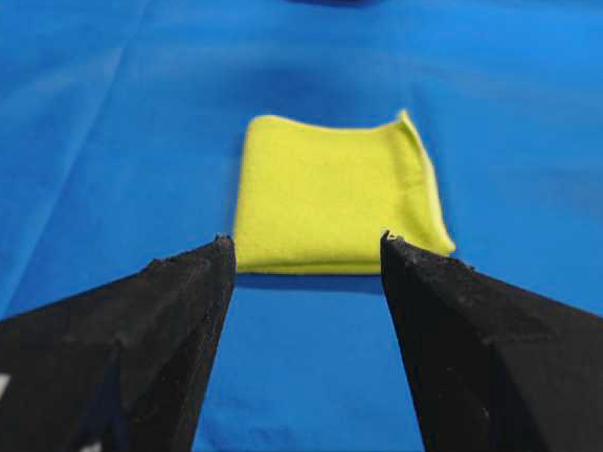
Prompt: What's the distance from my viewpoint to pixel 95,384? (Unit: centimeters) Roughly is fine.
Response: 9cm

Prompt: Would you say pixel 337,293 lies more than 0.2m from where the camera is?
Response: yes

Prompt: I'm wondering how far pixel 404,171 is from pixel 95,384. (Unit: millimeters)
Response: 431mm

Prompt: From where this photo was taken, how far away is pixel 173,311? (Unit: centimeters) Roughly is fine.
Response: 11cm

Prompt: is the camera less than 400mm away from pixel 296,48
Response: no

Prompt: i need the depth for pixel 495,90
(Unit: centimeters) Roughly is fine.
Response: 62cm

